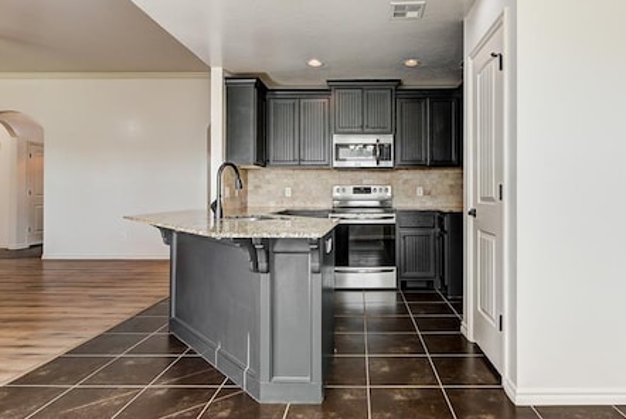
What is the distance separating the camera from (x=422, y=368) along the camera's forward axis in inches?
90.7

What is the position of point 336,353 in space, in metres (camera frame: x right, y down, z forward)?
(0.18, 0.97, 2.61)

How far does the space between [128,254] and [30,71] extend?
313 cm

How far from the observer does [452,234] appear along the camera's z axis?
384 centimetres

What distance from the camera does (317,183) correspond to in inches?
199

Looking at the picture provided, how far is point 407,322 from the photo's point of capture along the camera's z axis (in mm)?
3182

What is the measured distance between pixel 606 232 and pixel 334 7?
7.42ft

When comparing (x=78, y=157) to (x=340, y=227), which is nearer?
(x=340, y=227)

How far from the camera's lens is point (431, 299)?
3.82 m

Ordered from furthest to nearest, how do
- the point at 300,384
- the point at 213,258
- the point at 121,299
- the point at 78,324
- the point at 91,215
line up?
1. the point at 91,215
2. the point at 121,299
3. the point at 78,324
4. the point at 213,258
5. the point at 300,384

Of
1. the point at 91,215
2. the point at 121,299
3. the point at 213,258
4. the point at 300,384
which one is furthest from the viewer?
the point at 91,215

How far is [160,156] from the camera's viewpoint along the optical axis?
631 centimetres

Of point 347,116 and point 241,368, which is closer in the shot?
point 241,368

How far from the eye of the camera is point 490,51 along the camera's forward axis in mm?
2201

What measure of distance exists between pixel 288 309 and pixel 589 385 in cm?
157

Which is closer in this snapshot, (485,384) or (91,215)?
(485,384)

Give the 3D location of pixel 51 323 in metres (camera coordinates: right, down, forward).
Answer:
(-2.10, 0.93, 3.49)

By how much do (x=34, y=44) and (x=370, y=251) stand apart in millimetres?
4860

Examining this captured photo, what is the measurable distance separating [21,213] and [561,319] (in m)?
9.12

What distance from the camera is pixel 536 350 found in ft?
5.97

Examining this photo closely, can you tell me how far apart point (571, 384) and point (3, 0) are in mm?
5535

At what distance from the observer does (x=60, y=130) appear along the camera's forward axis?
256 inches

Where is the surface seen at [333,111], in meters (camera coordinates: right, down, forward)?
(0.28, -1.18, 4.60)
